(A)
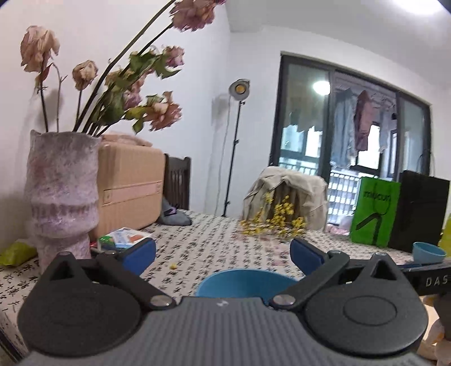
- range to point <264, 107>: 212.3 centimeters.
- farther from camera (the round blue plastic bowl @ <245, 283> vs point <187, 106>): Point <187, 106>.
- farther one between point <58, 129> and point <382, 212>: Point <382, 212>.
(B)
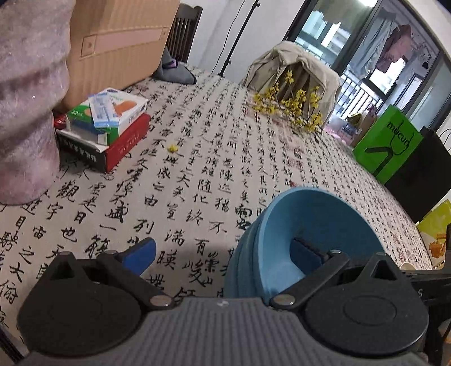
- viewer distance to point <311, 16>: 145.0 centimeters.
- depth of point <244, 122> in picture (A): 212.0 centimeters.
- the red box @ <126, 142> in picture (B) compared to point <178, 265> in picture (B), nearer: Point <178, 265> in picture (B).
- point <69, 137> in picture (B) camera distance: 18.9 centimeters.
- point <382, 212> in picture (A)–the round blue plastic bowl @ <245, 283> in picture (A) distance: 76.0 centimeters.
